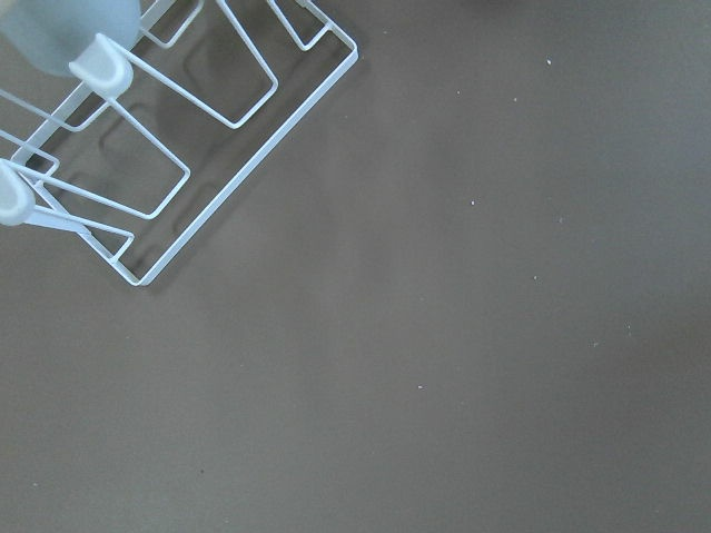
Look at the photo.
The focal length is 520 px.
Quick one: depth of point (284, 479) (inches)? It's about 14.2 inches away.
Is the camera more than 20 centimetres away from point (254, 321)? Yes
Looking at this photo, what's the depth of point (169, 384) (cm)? Estimated at 36.8 centimetres.
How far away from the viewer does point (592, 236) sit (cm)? Depth: 35.2 centimetres.
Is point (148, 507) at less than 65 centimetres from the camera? Yes
